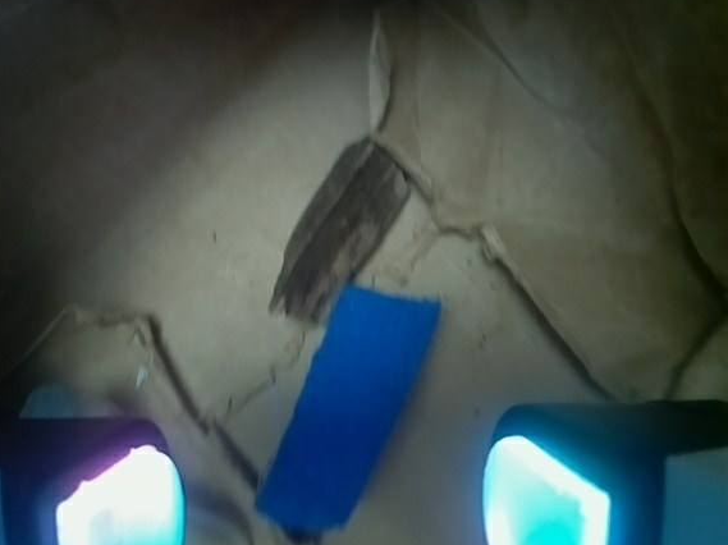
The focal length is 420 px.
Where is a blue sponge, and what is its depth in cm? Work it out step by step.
Pixel: (366, 366)
Endpoints: (297, 530), (394, 297)
Apparent size = sqrt((394 - 297)^2 + (530 - 297)^2) = 252 px
Real size: about 7.4 cm
Distance = focal length * real size / apparent size = 420 * 7.4 / 252 = 12.3 cm
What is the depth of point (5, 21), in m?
0.086
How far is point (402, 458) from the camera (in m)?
0.134
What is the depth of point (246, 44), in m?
0.133
